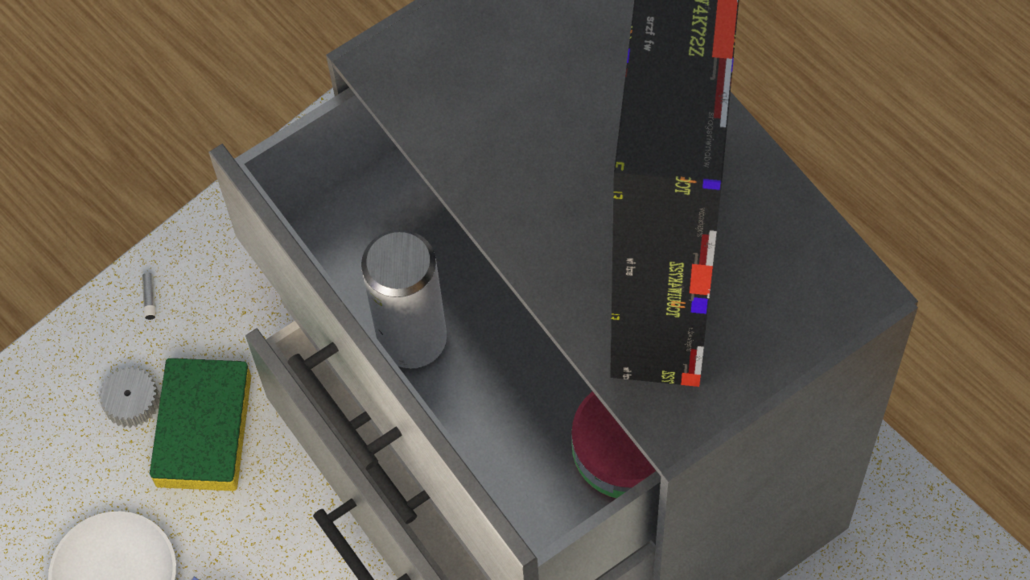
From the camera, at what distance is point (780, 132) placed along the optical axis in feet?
9.271

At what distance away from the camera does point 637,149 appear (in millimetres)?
1220

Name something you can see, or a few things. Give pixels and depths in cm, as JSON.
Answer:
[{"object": "sponge", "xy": [200, 424], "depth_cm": 192.7}, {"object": "can", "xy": [405, 297], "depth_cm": 152.6}]

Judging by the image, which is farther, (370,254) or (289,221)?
(289,221)

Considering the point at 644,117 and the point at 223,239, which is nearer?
the point at 644,117

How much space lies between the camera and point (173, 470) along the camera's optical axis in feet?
6.263

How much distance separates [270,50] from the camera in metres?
2.906

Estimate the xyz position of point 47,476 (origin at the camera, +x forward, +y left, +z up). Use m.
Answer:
(1.942, 0.420, -0.167)

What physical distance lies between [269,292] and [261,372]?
14.4 cm

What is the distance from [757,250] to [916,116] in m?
1.377

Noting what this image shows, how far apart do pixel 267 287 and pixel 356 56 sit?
47.0 cm

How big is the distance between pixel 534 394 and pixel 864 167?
127.0cm

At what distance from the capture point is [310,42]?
291.0 centimetres

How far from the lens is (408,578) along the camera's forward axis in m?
1.805

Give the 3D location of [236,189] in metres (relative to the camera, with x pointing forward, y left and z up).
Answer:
(1.561, 0.200, 0.072)

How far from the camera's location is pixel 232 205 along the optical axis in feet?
5.316

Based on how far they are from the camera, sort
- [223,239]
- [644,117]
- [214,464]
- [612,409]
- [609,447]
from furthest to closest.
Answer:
[223,239] > [214,464] > [609,447] > [612,409] > [644,117]

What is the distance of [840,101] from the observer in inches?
111.94
